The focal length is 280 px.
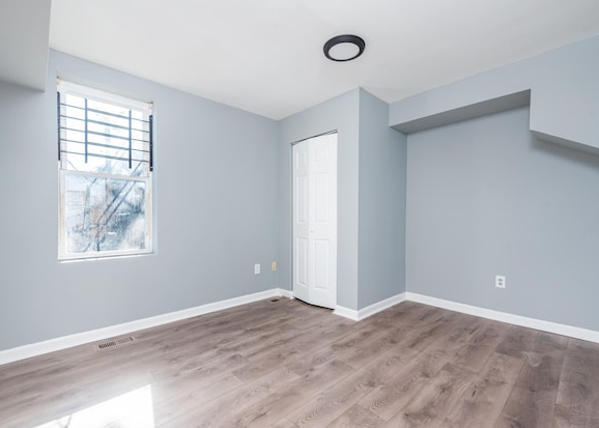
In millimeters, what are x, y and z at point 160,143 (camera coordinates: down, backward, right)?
(-722, -2832, -1443)

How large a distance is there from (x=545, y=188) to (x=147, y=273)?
397cm

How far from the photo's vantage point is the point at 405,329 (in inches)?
109

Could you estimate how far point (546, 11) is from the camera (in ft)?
6.52

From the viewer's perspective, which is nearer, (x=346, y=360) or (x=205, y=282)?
(x=346, y=360)

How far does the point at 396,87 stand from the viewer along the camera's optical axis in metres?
3.08

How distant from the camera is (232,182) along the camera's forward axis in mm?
3443

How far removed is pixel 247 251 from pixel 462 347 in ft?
8.09

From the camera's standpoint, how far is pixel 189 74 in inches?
106

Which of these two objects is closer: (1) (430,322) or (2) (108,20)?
(2) (108,20)

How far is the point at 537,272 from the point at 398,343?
160cm

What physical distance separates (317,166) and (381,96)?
3.50ft

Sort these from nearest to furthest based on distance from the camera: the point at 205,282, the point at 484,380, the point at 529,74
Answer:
the point at 484,380 < the point at 529,74 < the point at 205,282

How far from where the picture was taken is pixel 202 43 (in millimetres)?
2221

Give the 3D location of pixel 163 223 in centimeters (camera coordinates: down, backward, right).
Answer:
(10, -284, -142)

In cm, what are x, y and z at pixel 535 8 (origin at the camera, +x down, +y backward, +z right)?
(-136, -196, 156)

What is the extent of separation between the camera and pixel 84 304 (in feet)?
7.67

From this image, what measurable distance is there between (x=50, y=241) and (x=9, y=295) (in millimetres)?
463

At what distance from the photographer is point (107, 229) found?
2572mm

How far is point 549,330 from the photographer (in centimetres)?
271

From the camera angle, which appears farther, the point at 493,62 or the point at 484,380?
the point at 493,62

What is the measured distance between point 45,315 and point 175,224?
4.21 ft

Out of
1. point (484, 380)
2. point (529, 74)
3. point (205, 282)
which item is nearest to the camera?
point (484, 380)
